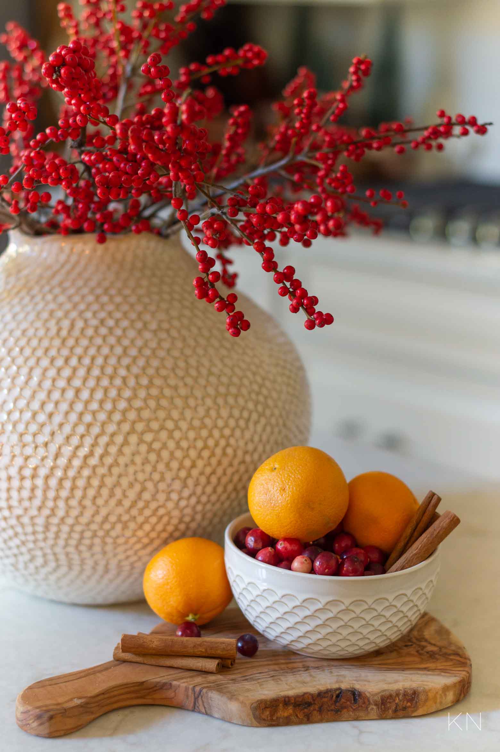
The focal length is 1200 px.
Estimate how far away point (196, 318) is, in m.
0.933
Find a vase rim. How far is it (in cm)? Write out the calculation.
Pixel: (83, 236)
Endpoints: (7, 235), (179, 235)
Apparent size = 179 - 7 = 172 px
True size ≈ 13.6 cm
Distance from the camera = focal length · true size / apparent size = 1200 · 13.6 / 172 = 94.9 cm
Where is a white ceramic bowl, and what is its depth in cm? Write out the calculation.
Pixel: (327, 602)
Endpoints: (232, 590), (420, 614)
Apparent size = √((420 - 232)² + (614 - 590)²) = 190 px
True size ≈ 12.9 cm
Distance from the camera = focal length · true size / apparent size = 1200 · 12.9 / 190 = 81.5 cm
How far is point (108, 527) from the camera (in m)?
0.877
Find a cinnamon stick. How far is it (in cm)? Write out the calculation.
Pixel: (179, 645)
Endpoints: (120, 642), (235, 648)
Apparent size = √((235 - 120)² + (648 - 642)²) = 115 px
True size ≈ 7.9 cm
Distance from the camera = focal length · true size / apparent size = 1200 · 7.9 / 115 = 82.4 cm
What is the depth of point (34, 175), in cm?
79.4
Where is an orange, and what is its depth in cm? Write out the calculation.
Pixel: (298, 494)
Endpoints: (248, 506), (346, 483)
Apparent size = √((346 - 248)² + (506 - 483)²) = 101 px
True size ≈ 7.1 cm
Distance from the camera = focal length · true size / apparent size = 1200 · 7.1 / 101 = 84.4 cm
